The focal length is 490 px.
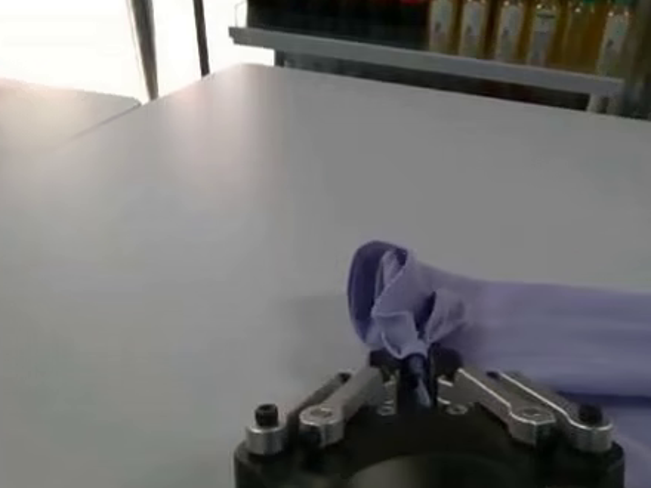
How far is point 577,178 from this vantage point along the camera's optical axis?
0.410 metres

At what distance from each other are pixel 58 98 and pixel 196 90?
0.131 metres

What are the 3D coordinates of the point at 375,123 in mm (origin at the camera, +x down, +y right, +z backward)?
(-123, 52, -498)

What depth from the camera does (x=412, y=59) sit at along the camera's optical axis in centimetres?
107.2

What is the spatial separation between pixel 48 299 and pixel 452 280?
0.216 metres

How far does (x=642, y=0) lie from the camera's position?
35.61 inches

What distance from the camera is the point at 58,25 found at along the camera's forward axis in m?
2.054

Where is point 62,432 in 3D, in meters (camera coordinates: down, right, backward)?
(0.076, -0.104, -0.207)

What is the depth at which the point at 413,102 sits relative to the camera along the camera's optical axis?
554 millimetres

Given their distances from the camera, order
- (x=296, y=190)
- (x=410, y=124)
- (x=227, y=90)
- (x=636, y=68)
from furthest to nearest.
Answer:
1. (x=636, y=68)
2. (x=227, y=90)
3. (x=410, y=124)
4. (x=296, y=190)

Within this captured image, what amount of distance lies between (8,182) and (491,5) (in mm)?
966

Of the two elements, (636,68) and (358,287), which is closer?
(358,287)

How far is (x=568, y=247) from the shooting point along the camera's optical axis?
0.320m

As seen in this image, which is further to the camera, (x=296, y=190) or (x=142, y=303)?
(x=296, y=190)

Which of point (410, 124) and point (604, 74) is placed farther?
point (604, 74)

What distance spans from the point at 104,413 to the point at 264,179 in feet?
0.716

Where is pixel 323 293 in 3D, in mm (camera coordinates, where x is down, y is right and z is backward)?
(28, 0, -279)

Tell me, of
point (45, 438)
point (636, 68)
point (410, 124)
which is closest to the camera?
point (45, 438)

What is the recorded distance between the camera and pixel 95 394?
223 millimetres

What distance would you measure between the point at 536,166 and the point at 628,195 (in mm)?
82

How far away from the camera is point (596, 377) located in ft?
0.771

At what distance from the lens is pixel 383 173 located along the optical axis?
1.327 ft

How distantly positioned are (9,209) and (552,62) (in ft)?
3.384
